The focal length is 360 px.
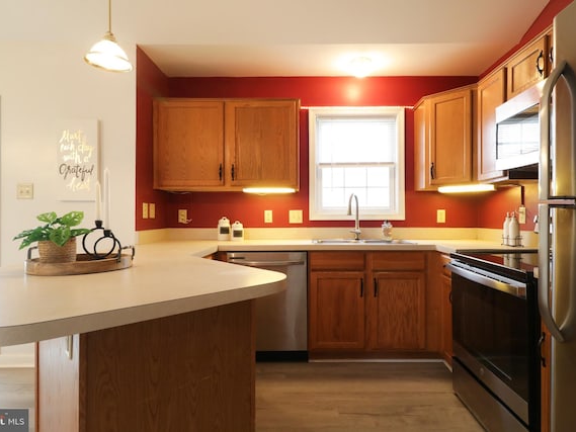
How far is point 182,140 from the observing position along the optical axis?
3.04 meters

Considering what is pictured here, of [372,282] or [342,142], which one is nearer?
[372,282]

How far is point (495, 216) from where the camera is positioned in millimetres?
3140

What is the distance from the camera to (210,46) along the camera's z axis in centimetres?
281

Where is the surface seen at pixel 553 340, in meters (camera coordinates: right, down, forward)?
(0.93, 0.44, 1.28)

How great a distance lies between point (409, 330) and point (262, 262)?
1.25m

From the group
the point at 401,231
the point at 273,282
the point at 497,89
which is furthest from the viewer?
the point at 401,231

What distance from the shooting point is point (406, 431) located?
6.28ft

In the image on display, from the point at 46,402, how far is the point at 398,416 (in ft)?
5.79

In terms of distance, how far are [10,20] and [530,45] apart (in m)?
3.53

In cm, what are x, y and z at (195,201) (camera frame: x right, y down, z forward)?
(-88, -14, 341)

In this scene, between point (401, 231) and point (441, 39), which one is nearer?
point (441, 39)

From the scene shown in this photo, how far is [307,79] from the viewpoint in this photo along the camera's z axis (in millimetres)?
3413

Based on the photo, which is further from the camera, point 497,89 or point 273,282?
point 497,89

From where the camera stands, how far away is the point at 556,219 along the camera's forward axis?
120cm

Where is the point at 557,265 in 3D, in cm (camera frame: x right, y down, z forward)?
(90, 17, 121)

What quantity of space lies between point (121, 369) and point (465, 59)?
334cm

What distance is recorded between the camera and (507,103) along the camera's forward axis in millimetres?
2073

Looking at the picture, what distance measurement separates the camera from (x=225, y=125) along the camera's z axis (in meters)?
3.03

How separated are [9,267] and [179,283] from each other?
0.86m

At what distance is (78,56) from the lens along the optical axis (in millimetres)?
2713

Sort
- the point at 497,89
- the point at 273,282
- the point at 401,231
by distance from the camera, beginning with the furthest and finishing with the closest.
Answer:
the point at 401,231 → the point at 497,89 → the point at 273,282

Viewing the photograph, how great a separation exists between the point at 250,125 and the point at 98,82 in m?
1.20
